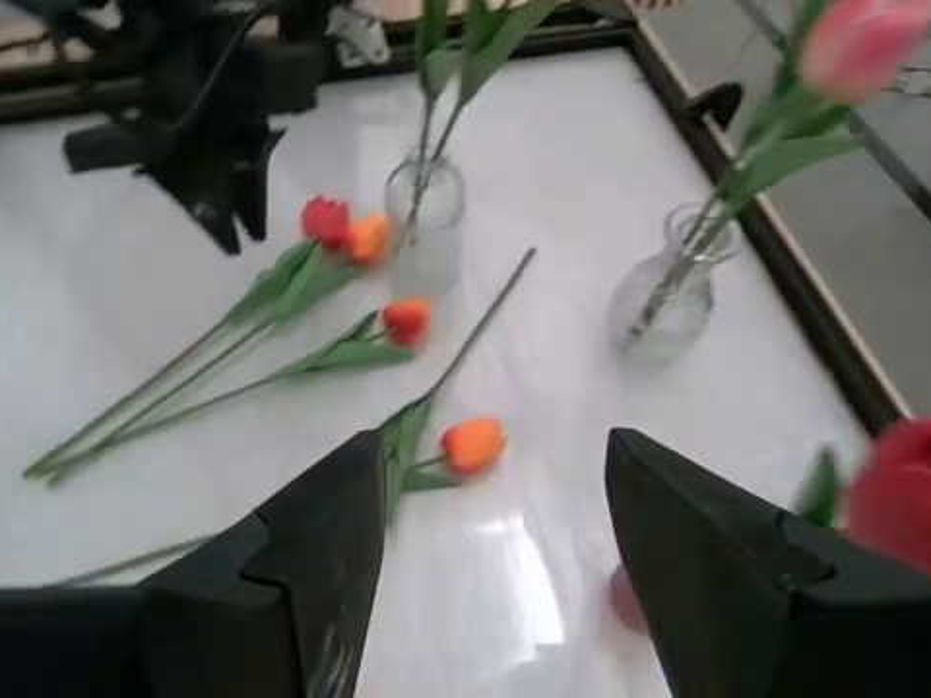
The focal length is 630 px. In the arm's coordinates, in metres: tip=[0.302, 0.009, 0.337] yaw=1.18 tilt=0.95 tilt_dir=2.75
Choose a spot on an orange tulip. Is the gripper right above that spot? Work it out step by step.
Orange tulip: at (476, 439)
Going straight down, the gripper lands at: (453, 686)
Error right in the image ≈ 0.017 m
Error up in the image ≈ 0.152 m
Image right, in the arm's axes = (cos(yaw), sin(yaw)) = (cos(1.18), sin(1.18)) = (0.381, 0.925)
Image up, in the arm's axes = (-sin(yaw), cos(yaw)) = (-0.925, 0.381)
Move = error right × image right + error up × image up = 0.017 × (0.381, 0.925) + 0.152 × (-0.925, 0.381) = (-0.134, 0.074) m
New position = tip + move = (0.302, 0.009) + (-0.134, 0.074) = (0.168, 0.083) m
Distance to move = √((-0.134)² + 0.074²) = 0.153 m
Lined up (within 0.02 m)? 0.153 ≥ 0.02, so no
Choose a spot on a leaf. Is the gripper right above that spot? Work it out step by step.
Leaf: at (493, 61)
Going straight down, the gripper lands at: (453, 686)
Error right in the image ≈ 0.020 m
Error up in the image ≈ 0.290 m
Image right, in the arm's axes = (cos(yaw), sin(yaw)) = (cos(1.18), sin(1.18)) = (0.381, 0.925)
Image up, in the arm's axes = (-sin(yaw), cos(yaw)) = (-0.925, 0.381)
Move = error right × image right + error up × image up = 0.020 × (0.381, 0.925) + 0.290 × (-0.925, 0.381) = (-0.261, 0.129) m
New position = tip + move = (0.302, 0.009) + (-0.261, 0.129) = (0.041, 0.138) m
Distance to move = √((-0.261)² + 0.129²) = 0.291 m
Lined up (within 0.02 m)? 0.291 ≥ 0.02, so no
